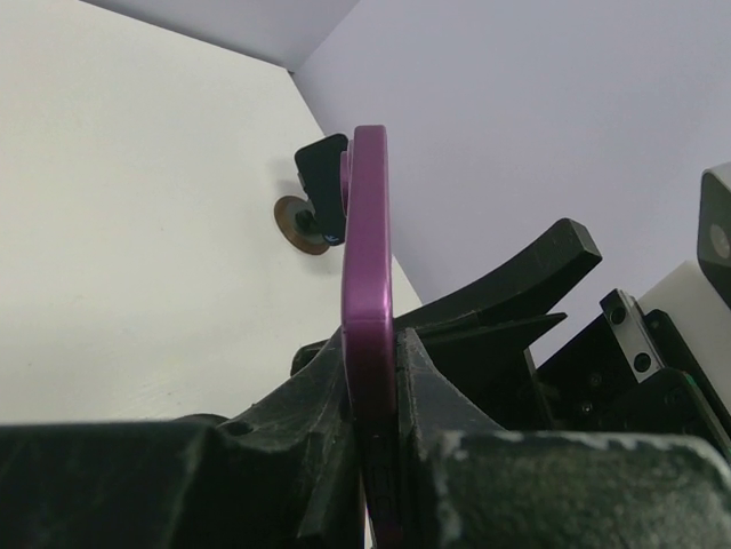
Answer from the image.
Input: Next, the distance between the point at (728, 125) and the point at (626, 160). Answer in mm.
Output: 124 millimetres.
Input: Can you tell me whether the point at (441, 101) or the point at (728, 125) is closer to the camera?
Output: The point at (728, 125).
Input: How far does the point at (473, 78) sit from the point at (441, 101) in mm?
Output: 62 millimetres.
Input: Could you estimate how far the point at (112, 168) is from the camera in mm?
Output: 512 millimetres.
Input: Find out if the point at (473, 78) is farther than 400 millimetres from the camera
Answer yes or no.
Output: Yes.
